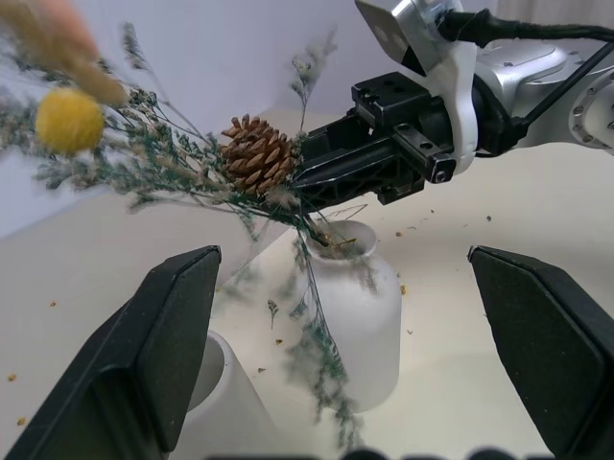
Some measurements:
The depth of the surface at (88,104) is 15.0 cm.
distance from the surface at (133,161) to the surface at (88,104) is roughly 2.8 cm
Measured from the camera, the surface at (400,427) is 27.0 cm away.
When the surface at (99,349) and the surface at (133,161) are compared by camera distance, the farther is the surface at (133,161).
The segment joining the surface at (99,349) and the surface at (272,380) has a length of 27.4 cm.
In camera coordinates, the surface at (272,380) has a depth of 31.5 cm.
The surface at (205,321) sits 9.2 cm from the camera.
